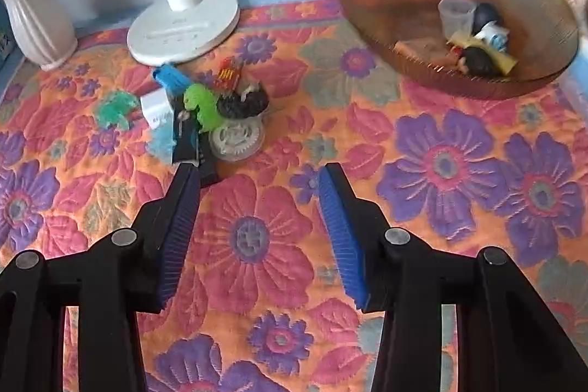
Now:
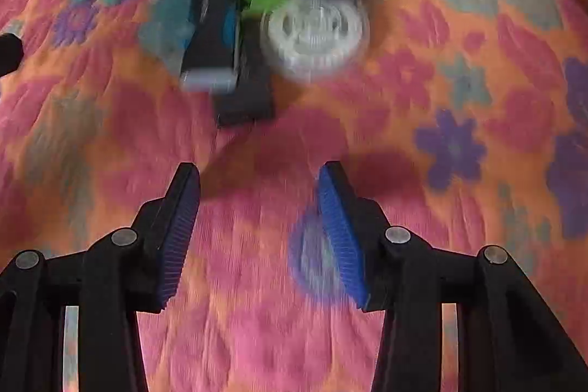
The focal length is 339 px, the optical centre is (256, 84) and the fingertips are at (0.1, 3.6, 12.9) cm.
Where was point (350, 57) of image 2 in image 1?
[253, 147]
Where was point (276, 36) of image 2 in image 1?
[217, 141]
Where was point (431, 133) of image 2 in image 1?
[299, 176]
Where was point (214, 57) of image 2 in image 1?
[188, 154]
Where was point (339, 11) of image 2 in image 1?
[247, 124]
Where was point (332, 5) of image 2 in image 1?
[243, 122]
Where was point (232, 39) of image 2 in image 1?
[195, 144]
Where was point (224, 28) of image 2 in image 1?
[191, 139]
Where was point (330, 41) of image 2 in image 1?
[243, 141]
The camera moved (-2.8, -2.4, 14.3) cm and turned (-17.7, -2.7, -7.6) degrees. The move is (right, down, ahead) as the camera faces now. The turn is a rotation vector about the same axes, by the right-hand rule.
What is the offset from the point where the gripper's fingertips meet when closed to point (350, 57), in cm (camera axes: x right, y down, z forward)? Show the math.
Same point in image 1: (253, 147)
Lens distortion: small
With the camera's turn undone = (253, 147) rotated by (17.7, 2.7, 7.6) degrees = (268, 42)
Parallax in x = 268 - 350 = -82 px
Pixels from centre = 268 - 256 = 12 px
Depth = (focal length · move right - pixels from centre · move ahead) / parallax = (339 · (-2.8) - 12 · 14.3) / (-82) = (-949.2 - 171.6) / (-82) = -1120.8 / (-82) = 13.7 cm
Right of the camera = (x - centre x) · depth / focal length = (350 - 256) · 13.7 / 339 = 3.8 cm
Down from the camera = (y - centre y) · depth / focal length = (57 - 84) · 13.7 / 339 = -1.1 cm
From the fingertips = (right, down, depth) - fingertips = (3.8, -1.1, 13.7) - (0.1, 3.6, 12.9) = (3.7, -4.7, 0.8) cm
Would closing now pinch that exact spot? no
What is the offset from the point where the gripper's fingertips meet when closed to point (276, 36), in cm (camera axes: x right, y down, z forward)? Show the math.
Same point in image 1: (217, 141)
Lens distortion: small
With the camera's turn undone = (217, 141) rotated by (17.7, 2.7, 7.6) degrees = (233, 31)
Parallax in x = 233 - 276 = -43 px
Pixels from centre = 233 - 256 = -23 px
Depth = (focal length · move right - pixels from centre · move ahead) / parallax = (339 · (-2.8) - (-23) · 14.3) / (-43) = (-949.2 - (-328.9)) / (-43) = -620.3 / (-43) = 14.4 cm
Right of the camera = (x - centre x) · depth / focal length = (276 - 256) · 14.4 / 339 = 0.8 cm
Down from the camera = (y - centre y) · depth / focal length = (36 - 84) · 14.4 / 339 = -2.0 cm
From the fingertips = (right, down, depth) - fingertips = (0.8, -2.0, 14.4) - (0.1, 3.6, 12.9) = (0.7, -5.6, 1.5) cm
Would closing now pinch that exact spot? no
